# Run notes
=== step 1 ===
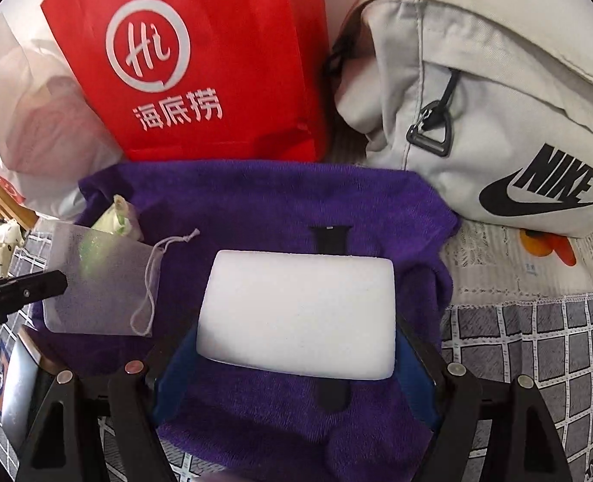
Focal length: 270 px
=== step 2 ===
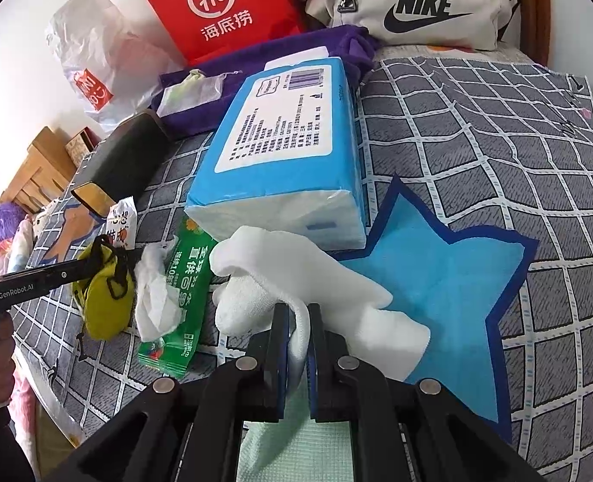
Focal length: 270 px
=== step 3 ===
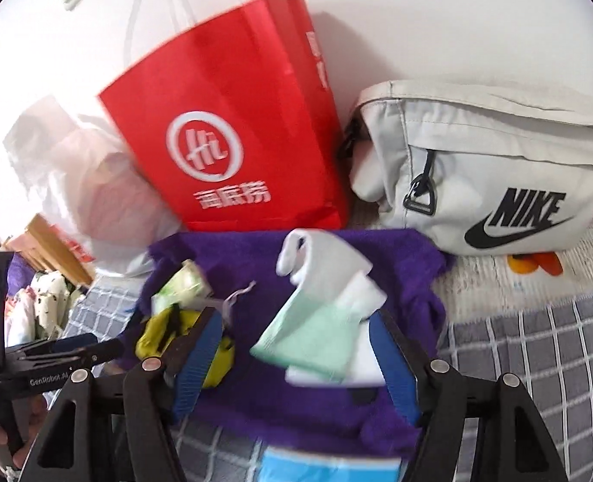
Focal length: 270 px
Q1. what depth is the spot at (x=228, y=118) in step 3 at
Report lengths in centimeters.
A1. 21.7cm.

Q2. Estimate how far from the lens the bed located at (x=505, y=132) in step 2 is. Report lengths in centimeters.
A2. Approximately 15.8cm.

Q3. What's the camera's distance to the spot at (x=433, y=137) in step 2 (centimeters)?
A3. Roughly 17.7cm.

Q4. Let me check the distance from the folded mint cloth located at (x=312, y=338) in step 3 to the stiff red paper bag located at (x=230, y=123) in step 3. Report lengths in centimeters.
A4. Just about 19.7cm.

